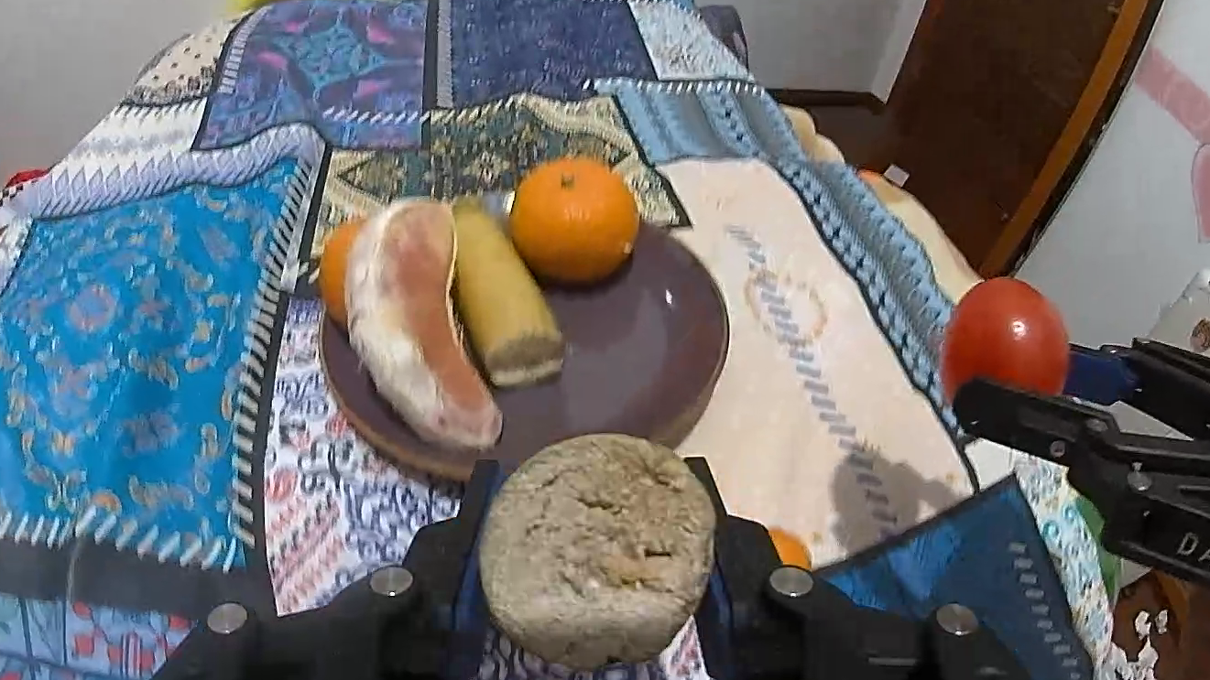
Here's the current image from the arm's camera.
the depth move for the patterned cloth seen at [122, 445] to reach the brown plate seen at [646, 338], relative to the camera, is farther
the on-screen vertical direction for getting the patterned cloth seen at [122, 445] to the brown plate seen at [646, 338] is up
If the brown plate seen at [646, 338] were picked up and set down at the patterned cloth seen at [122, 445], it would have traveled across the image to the left.
